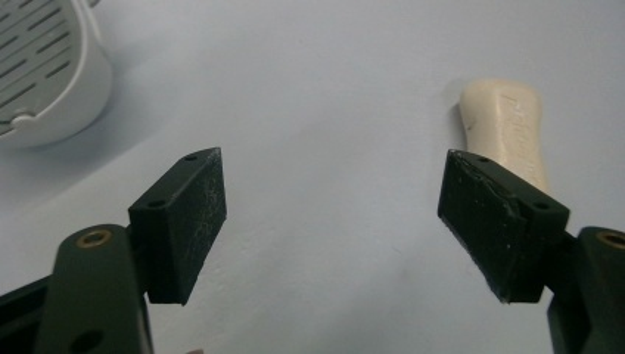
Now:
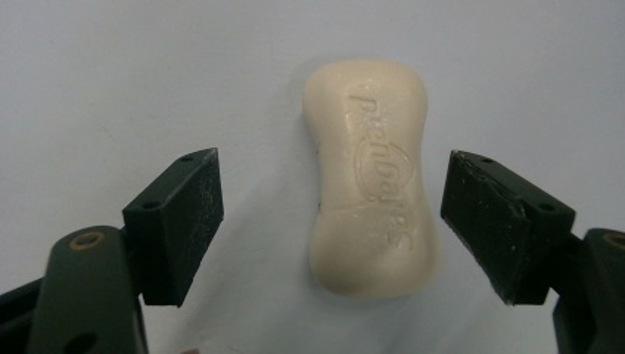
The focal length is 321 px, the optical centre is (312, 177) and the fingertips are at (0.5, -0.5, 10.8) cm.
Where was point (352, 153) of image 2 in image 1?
[501, 127]
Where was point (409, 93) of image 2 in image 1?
[535, 100]
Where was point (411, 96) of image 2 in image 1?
[537, 102]
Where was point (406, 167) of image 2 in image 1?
[533, 140]
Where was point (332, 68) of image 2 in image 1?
[486, 79]
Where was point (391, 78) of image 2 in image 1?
[525, 90]
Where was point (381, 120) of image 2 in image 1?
[519, 111]
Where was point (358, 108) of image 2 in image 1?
[506, 102]
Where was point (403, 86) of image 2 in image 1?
[532, 95]
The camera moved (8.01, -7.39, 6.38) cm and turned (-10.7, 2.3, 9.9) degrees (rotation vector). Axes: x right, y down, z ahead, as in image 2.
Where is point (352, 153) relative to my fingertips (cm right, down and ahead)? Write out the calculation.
Match in image 1: (501, 127)
Lens distortion: small
Corrected for the turn = (501, 127) rotated by (10.7, -2.3, -9.9) degrees = (477, 33)
Parallax in x = 477 − 352 = 125 px
Pixels from centre = 477 − 312 = 165 px
Depth = (focal length × move right − pixels from centre × move ahead) ÷ parallax = (321 × 8.01 − 165 × 6.38) ÷ 125 = (2571.21 − 1052.7) ÷ 125 = 1518.51 ÷ 125 = 12.1 cm
Right of the camera = (x − centre x) × depth ÷ focal length = (352 − 312) × 12.1 ÷ 321 = 1.5 cm
Down from the camera = (y − centre y) × depth ÷ focal length = (153 − 177) × 12.1 ÷ 321 = -0.9 cm
Offset = (right, down, depth) − fingertips = (1.5, -0.9, 12.1) − (0.5, -0.5, 10.8) = (1.0, -0.4, 1.3) cm
Between the fingers? maybe
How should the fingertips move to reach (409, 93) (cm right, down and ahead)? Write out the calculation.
Match in image 1: (535, 100)
Lens distortion: small
Corrected for the turn = (535, 100) rotated by (10.7, -2.3, -9.9) degrees = (510, -3)
Parallax in x = 510 − 409 = 101 px
Pixels from centre = 510 − 312 = 198 px
Depth = (focal length × move right − pixels from centre × move ahead) ÷ parallax = (321 × 8.01 − 198 × 6.38) ÷ 101 = (2571.21 − 1263.24) ÷ 101 = 1307.97 ÷ 101 = 13.0 cm
Right of the camera = (x − centre x) × depth ÷ focal length = (409 − 312) × 13.0 ÷ 321 = 3.9 cm
Down from the camera = (y − centre y) × depth ÷ focal length = (93 − 177) × 13.0 ÷ 321 = -3.4 cm
Offset = (right, down, depth) − fingertips = (3.9, -3.4, 13.0) − (0.5, -0.5, 10.8) = (3.4, -2.9, 2.2) cm
Between the fingers? no
